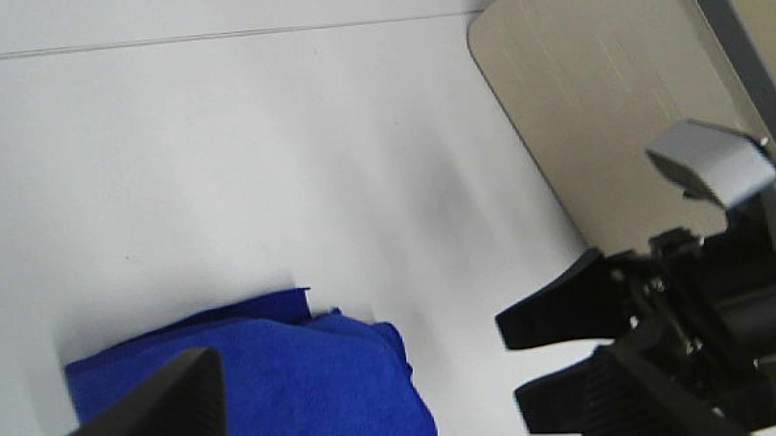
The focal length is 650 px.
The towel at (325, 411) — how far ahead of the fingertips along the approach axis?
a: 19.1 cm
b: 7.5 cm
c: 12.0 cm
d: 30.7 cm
a: 19.1 cm
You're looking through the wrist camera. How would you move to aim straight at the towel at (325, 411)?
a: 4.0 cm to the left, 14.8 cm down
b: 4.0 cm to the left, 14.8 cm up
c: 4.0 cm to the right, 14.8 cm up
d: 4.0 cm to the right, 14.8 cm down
a: 4.0 cm to the left, 14.8 cm down
